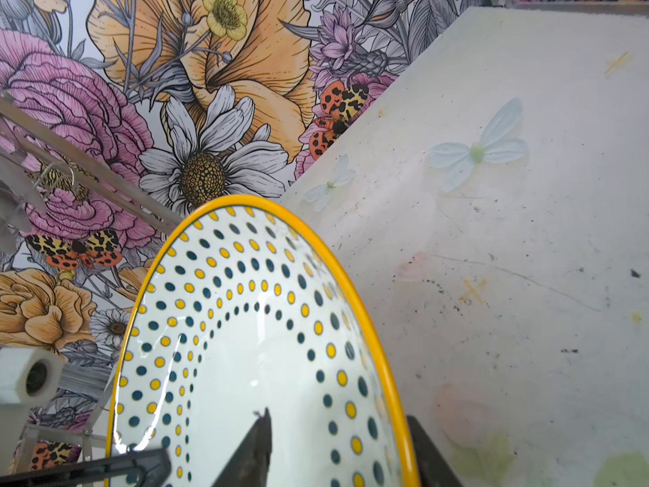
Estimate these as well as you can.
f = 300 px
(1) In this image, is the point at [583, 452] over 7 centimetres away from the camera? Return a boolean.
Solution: true
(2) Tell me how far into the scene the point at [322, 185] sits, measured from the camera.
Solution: 52.4 centimetres
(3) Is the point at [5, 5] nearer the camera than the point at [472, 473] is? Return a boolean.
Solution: false
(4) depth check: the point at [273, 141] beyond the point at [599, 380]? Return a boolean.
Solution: true
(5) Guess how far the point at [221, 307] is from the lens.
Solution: 16.3 centimetres
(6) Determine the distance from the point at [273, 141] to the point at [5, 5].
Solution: 37.6 centimetres
